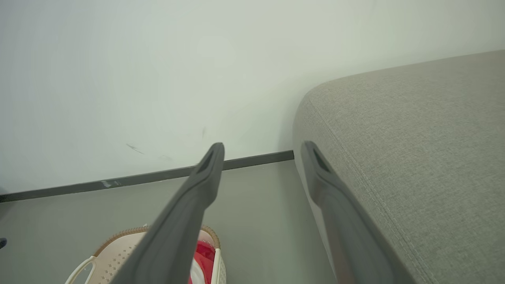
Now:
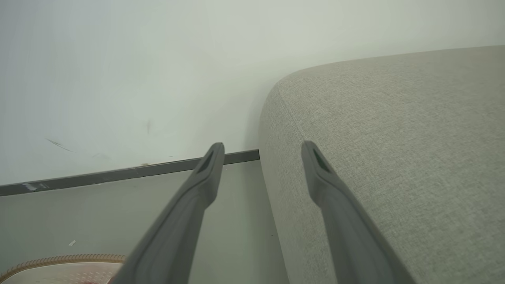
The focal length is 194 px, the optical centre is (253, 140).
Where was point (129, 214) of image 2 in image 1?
hidden
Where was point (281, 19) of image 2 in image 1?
[308, 44]
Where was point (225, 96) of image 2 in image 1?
[264, 105]
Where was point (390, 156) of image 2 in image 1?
[389, 136]
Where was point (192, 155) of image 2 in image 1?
[239, 155]
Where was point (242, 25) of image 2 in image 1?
[278, 51]
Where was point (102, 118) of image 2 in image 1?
[170, 126]
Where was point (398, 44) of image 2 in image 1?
[410, 55]
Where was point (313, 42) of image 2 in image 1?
[335, 59]
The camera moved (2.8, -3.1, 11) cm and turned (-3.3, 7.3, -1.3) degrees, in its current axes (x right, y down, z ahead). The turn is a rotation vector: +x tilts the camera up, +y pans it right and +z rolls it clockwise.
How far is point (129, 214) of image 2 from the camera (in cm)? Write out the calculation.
In image 1: hidden, so can't triangulate
Depth ~ 51.4 cm
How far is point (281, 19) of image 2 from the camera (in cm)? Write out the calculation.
In image 1: (308, 44)
Lens distortion: small
Without the rotation = (308, 44) rotated by (3.3, -7.3, 1.3) degrees = (286, 34)
Disparity in y = 34 - 19 = 15 px
Pixels from centre = 34 - 140 = -106 px
Depth = (focal length * move down - pixels from centre * move ahead) / disparity = (194 * (-3.1) - (-106) * 11) / 15 = (-601.4 - (-1166)) / 15 = 564.6 / 15 = 37.6 cm
